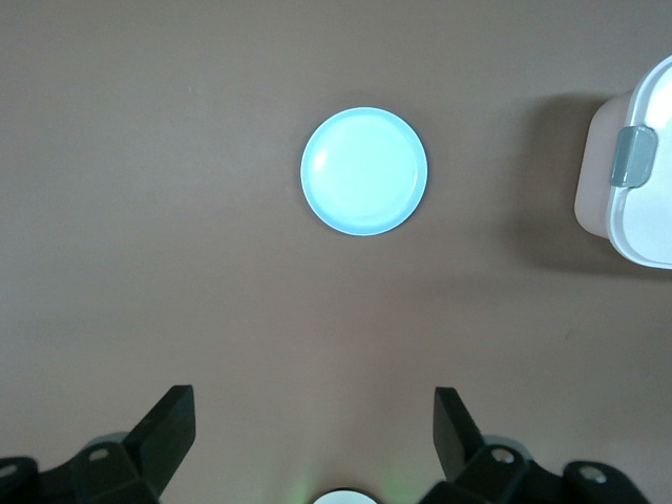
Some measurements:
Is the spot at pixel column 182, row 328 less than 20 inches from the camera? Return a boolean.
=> false
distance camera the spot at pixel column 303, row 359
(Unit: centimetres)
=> 67.9 centimetres
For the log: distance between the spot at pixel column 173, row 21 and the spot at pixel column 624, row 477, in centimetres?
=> 71.0 centimetres
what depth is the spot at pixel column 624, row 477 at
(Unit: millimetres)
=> 98 millimetres
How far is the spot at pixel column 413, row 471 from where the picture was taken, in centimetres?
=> 70.5 centimetres
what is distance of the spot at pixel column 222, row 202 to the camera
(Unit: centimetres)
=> 63.9 centimetres
